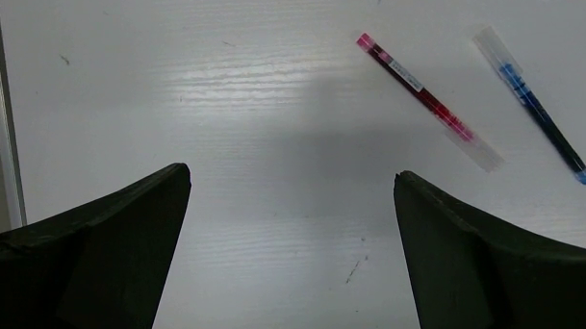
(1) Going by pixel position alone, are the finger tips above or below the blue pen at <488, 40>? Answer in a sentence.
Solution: In the 2D image, the finger tips are below the blue pen at <488, 40>.
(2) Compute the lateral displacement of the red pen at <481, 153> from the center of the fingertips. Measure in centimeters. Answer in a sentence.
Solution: Taken left-right from the claw, the red pen at <481, 153> is located 14.0 centimeters right.
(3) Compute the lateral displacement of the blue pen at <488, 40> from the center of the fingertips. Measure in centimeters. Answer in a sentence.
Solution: Taken left-right from the claw, the blue pen at <488, 40> is located 14.0 centimeters right.
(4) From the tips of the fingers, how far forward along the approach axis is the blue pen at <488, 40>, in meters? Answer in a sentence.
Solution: Along where the gripper points, the separation between its tips and the blue pen at <488, 40> is 0.148 meters.
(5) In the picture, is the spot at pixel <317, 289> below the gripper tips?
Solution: Yes.
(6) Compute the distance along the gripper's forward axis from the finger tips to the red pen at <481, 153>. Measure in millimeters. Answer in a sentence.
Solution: Depth-wise, along the approach, the red pen at <481, 153> lies in front of the fingers by 89 millimeters.
